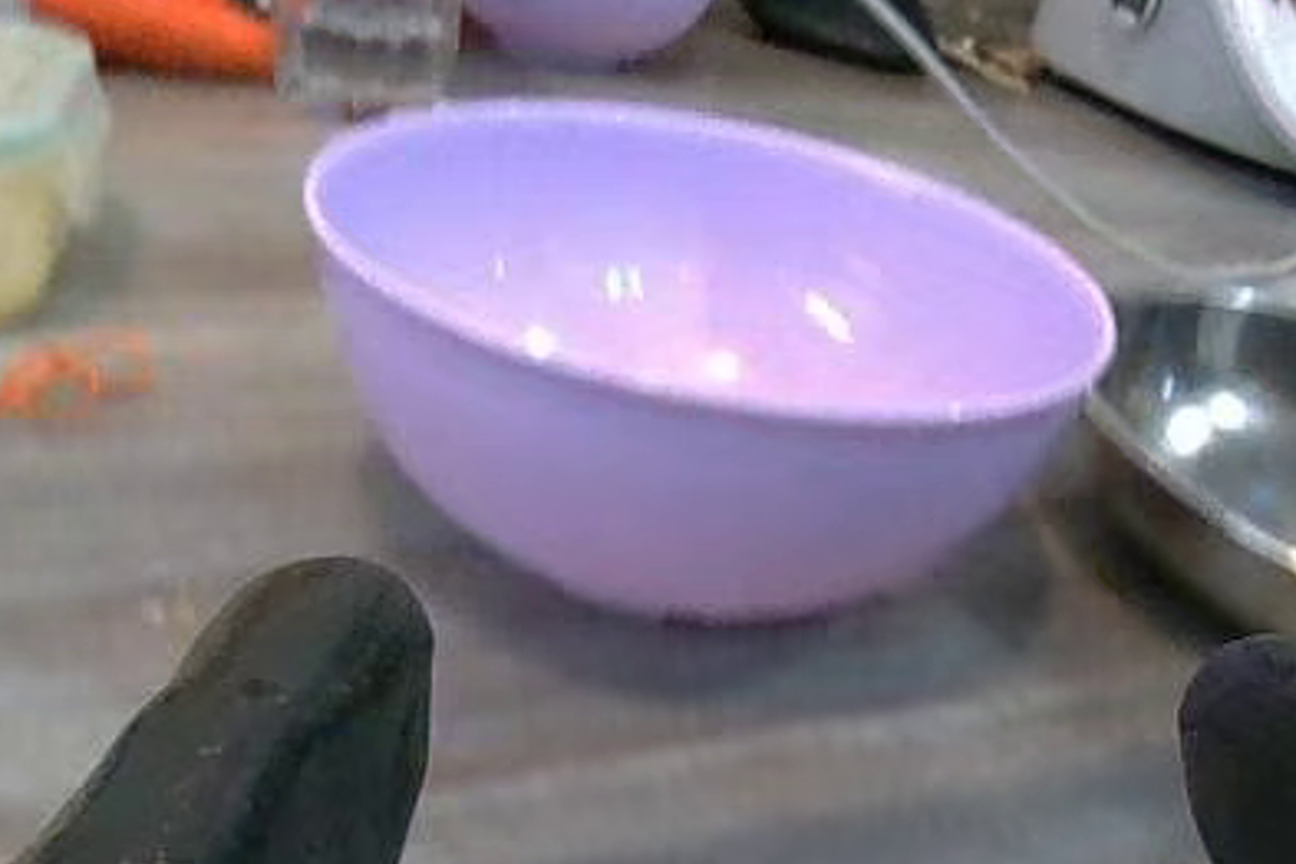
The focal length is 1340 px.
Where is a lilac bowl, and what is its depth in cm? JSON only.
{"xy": [707, 347], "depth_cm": 29.8}
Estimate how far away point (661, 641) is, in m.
0.240
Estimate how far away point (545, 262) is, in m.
0.289
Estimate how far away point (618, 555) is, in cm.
21.4
